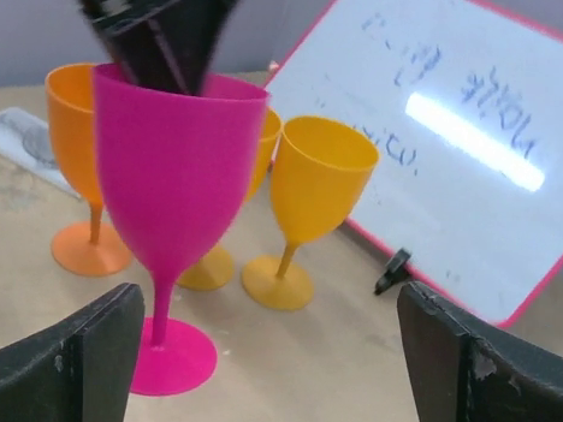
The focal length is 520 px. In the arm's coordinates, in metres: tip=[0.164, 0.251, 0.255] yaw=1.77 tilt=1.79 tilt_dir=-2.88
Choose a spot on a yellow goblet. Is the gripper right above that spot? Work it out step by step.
Yellow goblet: pixel (316, 183)
Where the gripper would land: below the image
Offset right in the image ≈ 0.061 m
Offset up in the image ≈ 0.239 m
Image right, in the arm's axes = (cos(yaw), sin(yaw)) = (cos(1.77), sin(1.77)) = (-0.198, 0.980)
Image up, in the arm's axes = (-sin(yaw), cos(yaw)) = (-0.980, -0.198)
Move = offset right · image right + offset up · image up = 0.061 · (-0.198, 0.980) + 0.239 · (-0.980, -0.198) = (-0.246, 0.012) m
Target = tip + move = (0.164, 0.251) + (-0.246, 0.012) = (-0.082, 0.263) m
Distance to move = √((-0.246)² + 0.012²) = 0.246 m
Lined up (within 0.02 m)? 0.246 ≥ 0.02, so no
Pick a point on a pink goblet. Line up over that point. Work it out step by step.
Pink goblet: pixel (175, 140)
Where the gripper would land: below the image
Offset right in the image ≈ -0.040 m
Offset up in the image ≈ 0.094 m
Image right, in the arm's axes = (cos(yaw), sin(yaw)) = (cos(1.77), sin(1.77)) = (-0.198, 0.980)
Image up, in the arm's axes = (-sin(yaw), cos(yaw)) = (-0.980, -0.198)
Move = offset right · image right + offset up · image up = -0.040 · (-0.198, 0.980) + 0.094 · (-0.980, -0.198) = (-0.084, -0.058) m
Target = tip + move = (0.164, 0.251) + (-0.084, -0.058) = (0.080, 0.193) m
Distance to move = √((-0.084)² + (-0.058)²) = 0.102 m
Lined up to begin with (within 0.02 m)? 0.102 ≥ 0.02, so no
